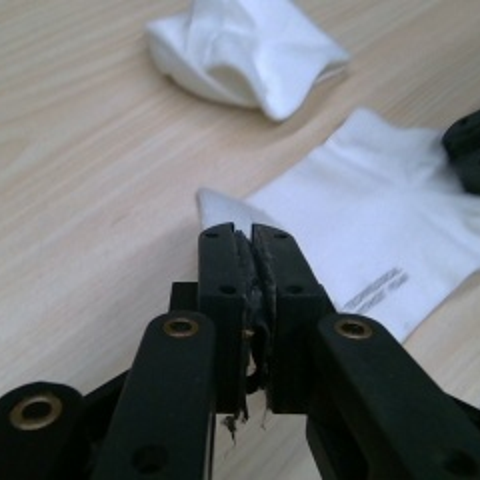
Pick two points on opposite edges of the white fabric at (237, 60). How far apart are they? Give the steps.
True size ≈ 9.8 cm
Edges: (155, 60), (347, 60)
Apparent size = 347 − 155 = 192 px
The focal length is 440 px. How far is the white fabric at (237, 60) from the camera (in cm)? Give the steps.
Distance from the camera = focal length × true size / apparent size = 440 × 9.8 / 192 = 22.5 cm
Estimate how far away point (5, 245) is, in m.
0.166
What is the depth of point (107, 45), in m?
0.229
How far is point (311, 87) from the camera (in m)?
0.210
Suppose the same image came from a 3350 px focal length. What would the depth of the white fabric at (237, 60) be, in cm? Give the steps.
Distance from the camera = focal length × true size / apparent size = 3350 × 9.8 / 192 = 171.0 cm
